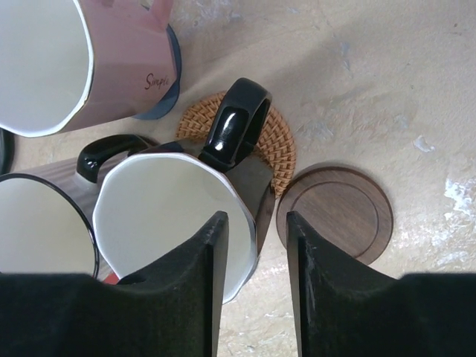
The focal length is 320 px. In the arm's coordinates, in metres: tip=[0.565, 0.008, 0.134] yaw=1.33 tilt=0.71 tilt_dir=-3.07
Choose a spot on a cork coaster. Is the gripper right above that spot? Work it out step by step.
Cork coaster: pixel (274, 150)
Where the gripper would land: (256, 216)
Gap right in the image ≈ -0.015 m (measured in the arm's xy plane; from this camera angle, the point appears right of the landing spot)
Gap up in the image ≈ 0.018 m
Image right, in the arm's axes = (cos(yaw), sin(yaw)) = (cos(1.33), sin(1.33)) = (0.238, 0.971)
Image up, in the arm's axes = (-sin(yaw), cos(yaw)) = (-0.971, 0.238)
Move = gap right · image right + gap up · image up = -0.015 · (0.238, 0.971) + 0.018 · (-0.971, 0.238) = (-0.021, -0.010) m
New position = tip + move = (0.565, 0.008) + (-0.021, -0.010) = (0.544, -0.002) m
Length of the move = √((-0.021)² + (-0.010)²) = 0.023 m
Lined up (within 0.02 m)? 0.023 ≥ 0.02, so no
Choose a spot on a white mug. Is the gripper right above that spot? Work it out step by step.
White mug: pixel (62, 63)
Where the gripper would land: (256, 216)
Gap right in the image ≈ -0.135 m
Gap up in the image ≈ 0.077 m
Image right, in the arm's axes = (cos(yaw), sin(yaw)) = (cos(1.33), sin(1.33)) = (0.238, 0.971)
Image up, in the arm's axes = (-sin(yaw), cos(yaw)) = (-0.971, 0.238)
Move = gap right · image right + gap up · image up = -0.135 · (0.238, 0.971) + 0.077 · (-0.971, 0.238) = (-0.107, -0.113) m
New position = tip + move = (0.565, 0.008) + (-0.107, -0.113) = (0.458, -0.105) m
Length of the move = √((-0.107)² + (-0.113)²) = 0.156 m
Lined up (within 0.02 m)? 0.156 ≥ 0.02, so no
